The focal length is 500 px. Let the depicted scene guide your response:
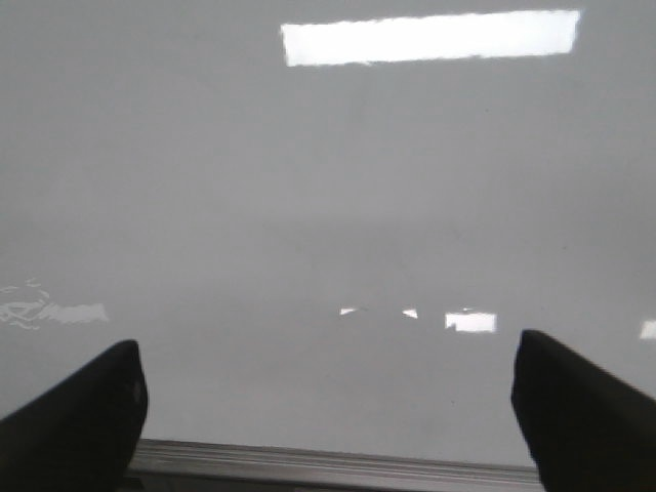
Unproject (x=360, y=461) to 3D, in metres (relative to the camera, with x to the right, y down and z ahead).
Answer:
(0.017, 0.134, 0.300)

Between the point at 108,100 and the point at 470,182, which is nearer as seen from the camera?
the point at 470,182

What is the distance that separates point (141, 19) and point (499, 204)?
251 millimetres

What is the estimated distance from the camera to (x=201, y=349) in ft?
1.039

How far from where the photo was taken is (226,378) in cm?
31.4

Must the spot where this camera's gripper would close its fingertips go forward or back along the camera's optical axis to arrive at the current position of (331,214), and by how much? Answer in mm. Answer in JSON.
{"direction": "forward", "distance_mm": 192}

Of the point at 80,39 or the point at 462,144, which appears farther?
the point at 80,39

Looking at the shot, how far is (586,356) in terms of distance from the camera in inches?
11.53

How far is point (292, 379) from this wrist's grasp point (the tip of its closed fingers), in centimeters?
20.2

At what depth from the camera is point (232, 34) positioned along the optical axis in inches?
12.44

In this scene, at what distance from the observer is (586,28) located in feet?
0.964

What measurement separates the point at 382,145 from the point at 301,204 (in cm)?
6.2

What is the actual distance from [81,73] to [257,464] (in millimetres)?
271

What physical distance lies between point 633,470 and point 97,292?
317 millimetres

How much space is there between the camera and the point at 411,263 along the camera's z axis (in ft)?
0.997

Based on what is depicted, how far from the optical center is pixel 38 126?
33.2 centimetres

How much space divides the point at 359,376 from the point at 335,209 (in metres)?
0.103

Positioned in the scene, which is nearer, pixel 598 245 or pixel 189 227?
pixel 598 245

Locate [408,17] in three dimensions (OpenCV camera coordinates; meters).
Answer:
(0.046, -0.131, 0.304)

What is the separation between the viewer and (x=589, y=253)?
0.962 ft

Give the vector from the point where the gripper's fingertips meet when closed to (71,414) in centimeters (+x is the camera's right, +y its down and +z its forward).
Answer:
(-4.5, -0.2, -3.2)

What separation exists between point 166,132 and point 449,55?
182 mm

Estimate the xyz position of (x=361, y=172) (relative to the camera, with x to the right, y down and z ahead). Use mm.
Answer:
(18, -38, 307)

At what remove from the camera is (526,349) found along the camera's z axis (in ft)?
0.366

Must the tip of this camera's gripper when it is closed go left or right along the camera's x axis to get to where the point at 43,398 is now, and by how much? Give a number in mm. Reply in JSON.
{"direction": "left", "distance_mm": 50}
